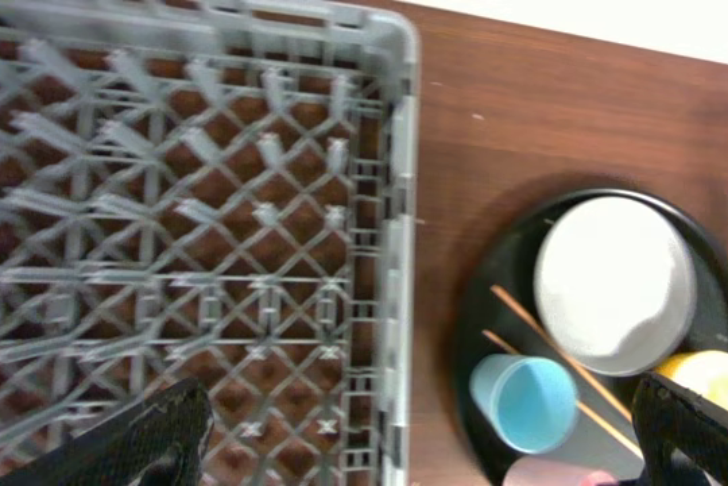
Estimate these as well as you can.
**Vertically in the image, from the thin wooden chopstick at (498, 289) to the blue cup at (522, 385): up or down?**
down

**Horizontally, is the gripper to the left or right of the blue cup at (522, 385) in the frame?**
left

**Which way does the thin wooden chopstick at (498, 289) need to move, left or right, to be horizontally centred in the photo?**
left

